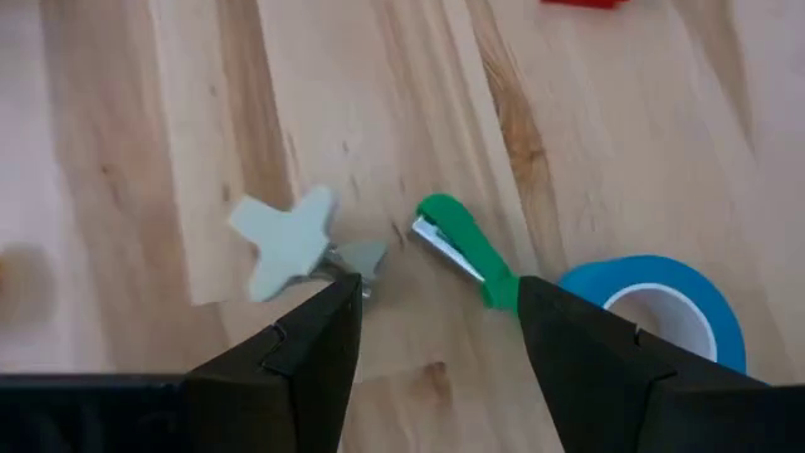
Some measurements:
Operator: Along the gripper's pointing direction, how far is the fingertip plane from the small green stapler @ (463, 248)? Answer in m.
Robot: 0.044 metres
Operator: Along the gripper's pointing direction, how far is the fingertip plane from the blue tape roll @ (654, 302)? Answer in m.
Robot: 0.037 metres
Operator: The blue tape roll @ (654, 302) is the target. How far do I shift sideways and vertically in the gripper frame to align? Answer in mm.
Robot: 83 millimetres to the right, 22 millimetres down
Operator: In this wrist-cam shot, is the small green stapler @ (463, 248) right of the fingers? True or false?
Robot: true
